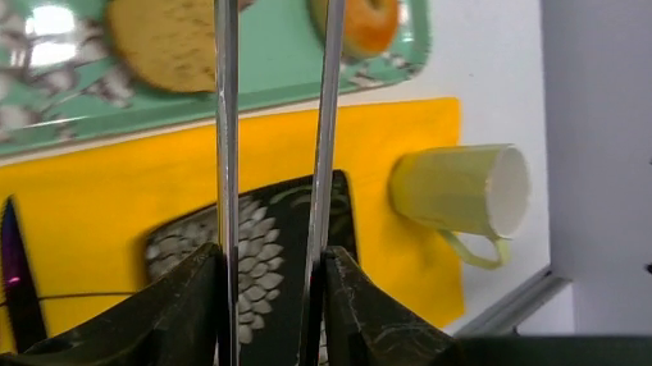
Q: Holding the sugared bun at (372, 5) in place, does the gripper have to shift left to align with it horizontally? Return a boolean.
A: false
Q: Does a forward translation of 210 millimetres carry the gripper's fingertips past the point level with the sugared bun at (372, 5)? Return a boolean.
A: false
